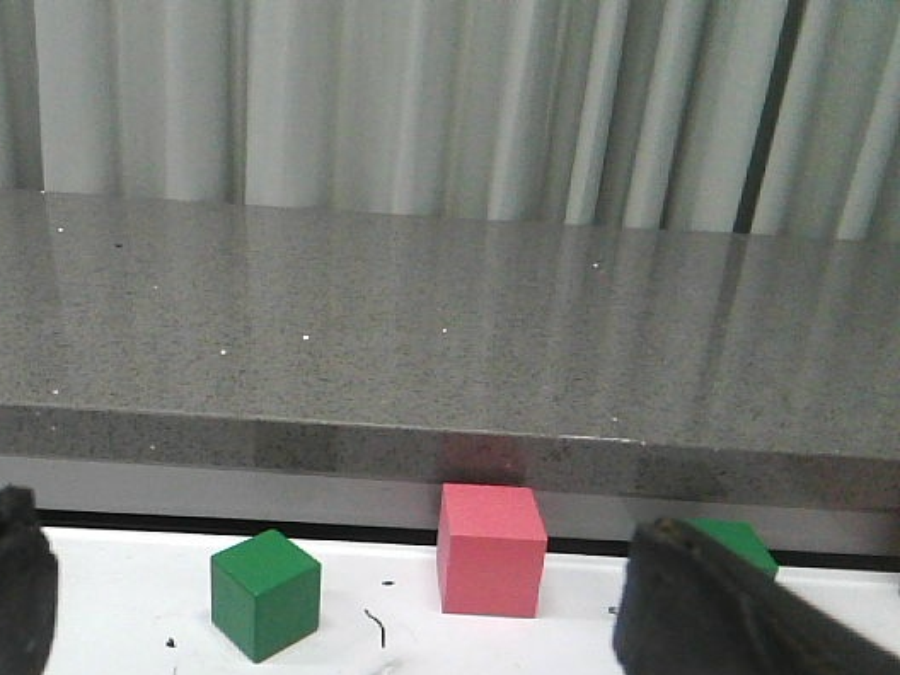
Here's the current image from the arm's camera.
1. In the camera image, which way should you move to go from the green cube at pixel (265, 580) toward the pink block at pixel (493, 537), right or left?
right
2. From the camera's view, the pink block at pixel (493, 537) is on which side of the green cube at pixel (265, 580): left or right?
right
